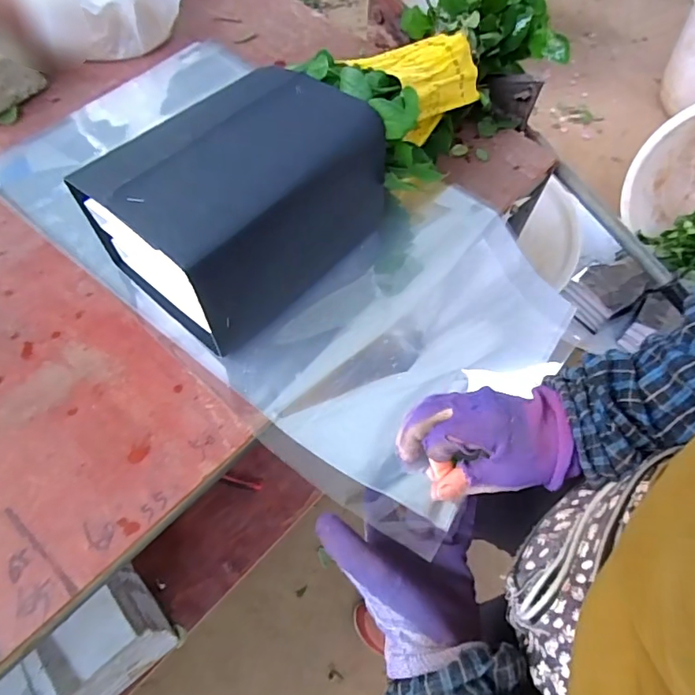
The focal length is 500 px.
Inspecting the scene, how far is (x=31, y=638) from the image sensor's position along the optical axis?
34.4cm

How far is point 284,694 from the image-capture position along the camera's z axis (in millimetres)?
992

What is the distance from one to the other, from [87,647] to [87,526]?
32.9 centimetres

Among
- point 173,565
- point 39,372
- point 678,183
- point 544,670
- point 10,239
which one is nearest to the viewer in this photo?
point 544,670

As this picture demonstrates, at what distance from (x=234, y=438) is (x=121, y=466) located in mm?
88

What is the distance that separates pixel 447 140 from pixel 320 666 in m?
0.992

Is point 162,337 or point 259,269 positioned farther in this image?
point 162,337

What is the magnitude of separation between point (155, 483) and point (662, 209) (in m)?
1.790

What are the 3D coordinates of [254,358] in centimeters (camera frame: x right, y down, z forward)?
(-8.2, 1.0, 44.1)

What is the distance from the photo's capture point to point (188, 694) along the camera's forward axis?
994mm

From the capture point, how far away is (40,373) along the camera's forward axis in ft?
1.396

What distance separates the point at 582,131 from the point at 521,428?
1.921m

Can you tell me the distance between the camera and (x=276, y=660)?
3.342 ft

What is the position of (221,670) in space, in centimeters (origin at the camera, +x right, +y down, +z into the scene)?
(-25.5, 65.1, 101.6)

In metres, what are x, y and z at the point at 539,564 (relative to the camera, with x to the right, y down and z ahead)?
(0.118, 0.133, 0.309)

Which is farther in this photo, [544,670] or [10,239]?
[10,239]

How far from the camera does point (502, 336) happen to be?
514 mm

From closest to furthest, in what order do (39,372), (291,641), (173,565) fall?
(39,372) → (173,565) → (291,641)

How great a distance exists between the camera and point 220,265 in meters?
0.355

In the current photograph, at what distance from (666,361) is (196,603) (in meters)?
0.767

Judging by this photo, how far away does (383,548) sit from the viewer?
34.2 cm

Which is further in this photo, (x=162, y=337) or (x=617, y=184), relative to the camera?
(x=617, y=184)

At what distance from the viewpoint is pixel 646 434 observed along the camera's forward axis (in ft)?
1.073
